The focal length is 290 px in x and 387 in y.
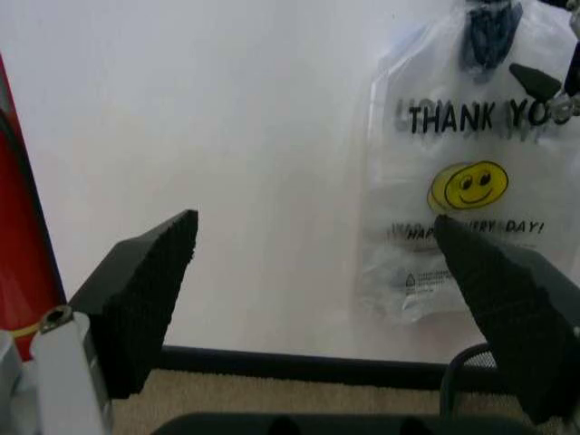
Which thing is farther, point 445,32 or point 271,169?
point 271,169

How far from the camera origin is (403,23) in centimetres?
44.7

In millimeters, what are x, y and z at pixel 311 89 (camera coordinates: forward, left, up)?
(484, -39, 158)

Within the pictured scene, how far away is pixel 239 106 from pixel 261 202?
0.134 metres

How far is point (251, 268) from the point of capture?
0.589 metres

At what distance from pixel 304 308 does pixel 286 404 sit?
0.158 meters

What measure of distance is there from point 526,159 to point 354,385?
451 millimetres

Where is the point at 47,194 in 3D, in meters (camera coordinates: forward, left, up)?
(0.579, 0.477, 0.034)

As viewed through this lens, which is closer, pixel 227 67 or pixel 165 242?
pixel 165 242

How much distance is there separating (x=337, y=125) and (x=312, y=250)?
18.2 cm

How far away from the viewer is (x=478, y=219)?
48.7cm

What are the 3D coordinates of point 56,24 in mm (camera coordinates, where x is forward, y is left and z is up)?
(486, 384, 240)

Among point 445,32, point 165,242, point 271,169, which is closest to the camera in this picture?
point 165,242

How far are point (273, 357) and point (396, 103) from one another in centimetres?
45.7

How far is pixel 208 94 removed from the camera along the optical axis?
1.638ft

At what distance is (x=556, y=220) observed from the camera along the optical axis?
0.455 meters

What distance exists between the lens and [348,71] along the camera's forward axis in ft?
1.551

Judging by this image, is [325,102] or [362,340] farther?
[362,340]

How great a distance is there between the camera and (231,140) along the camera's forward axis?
518mm

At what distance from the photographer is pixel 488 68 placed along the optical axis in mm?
421

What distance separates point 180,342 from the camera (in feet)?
2.158

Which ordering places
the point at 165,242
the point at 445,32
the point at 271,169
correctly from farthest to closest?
the point at 271,169 > the point at 445,32 > the point at 165,242

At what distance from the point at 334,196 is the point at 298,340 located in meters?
0.254
